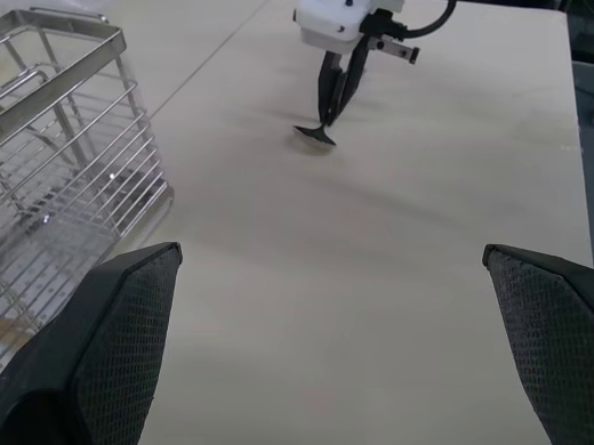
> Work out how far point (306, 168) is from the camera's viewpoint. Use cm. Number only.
36.6
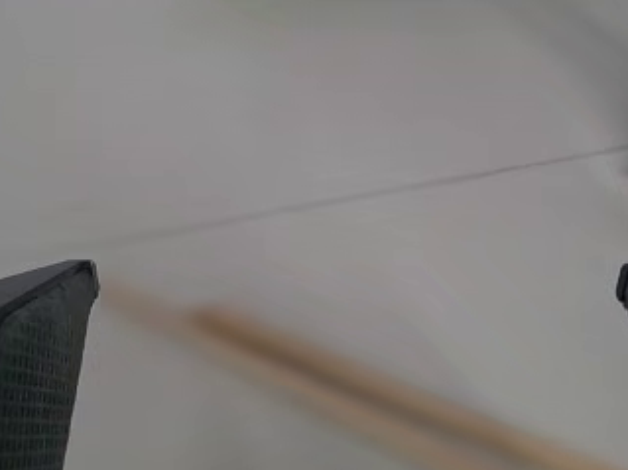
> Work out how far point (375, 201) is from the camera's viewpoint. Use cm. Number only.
31.6
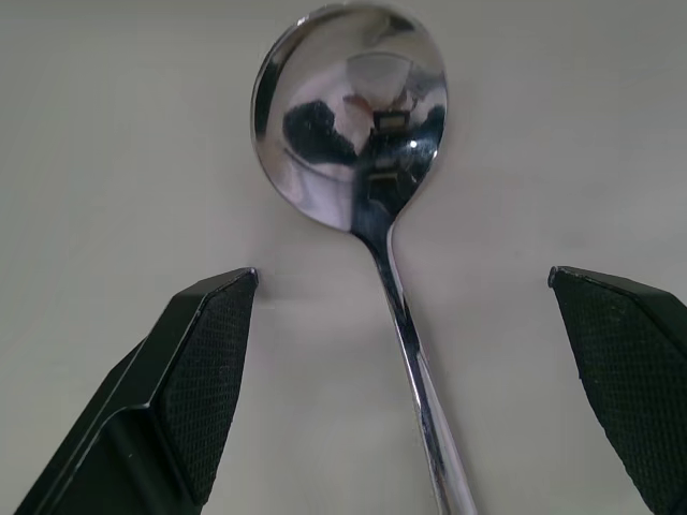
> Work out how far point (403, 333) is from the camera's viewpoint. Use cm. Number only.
11.1
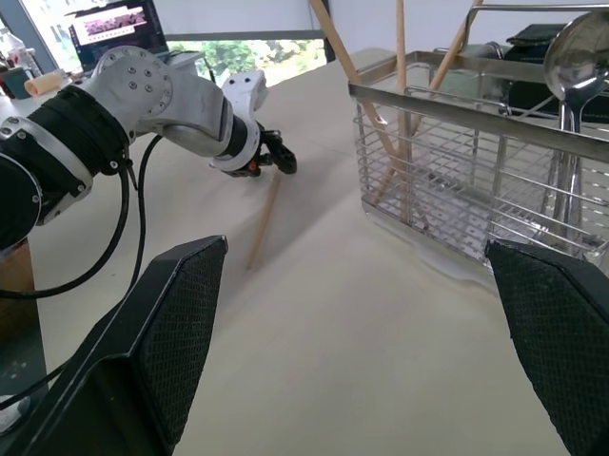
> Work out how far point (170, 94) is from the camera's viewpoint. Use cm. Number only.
29.8
